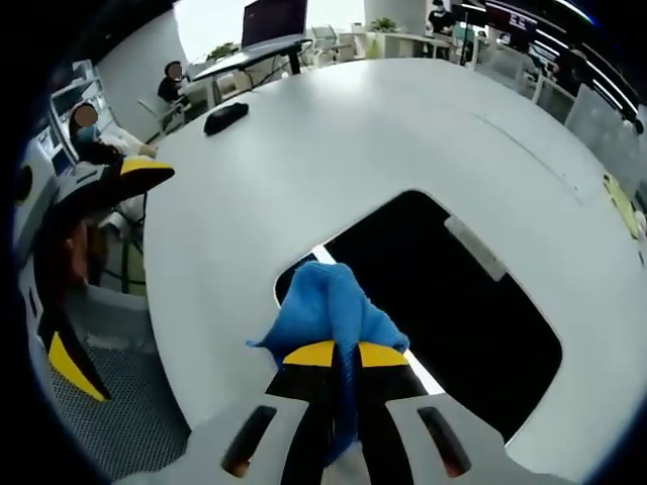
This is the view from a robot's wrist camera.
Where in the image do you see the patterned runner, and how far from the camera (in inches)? There isn't a patterned runner in this view.
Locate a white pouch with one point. I can't answer that: there isn't a white pouch in the photo.
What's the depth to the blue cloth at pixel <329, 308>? ~4.5 in
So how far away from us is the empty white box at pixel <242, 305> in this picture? I don't see the empty white box anywhere in the frame.
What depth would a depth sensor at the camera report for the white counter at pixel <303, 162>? ~9.1 in
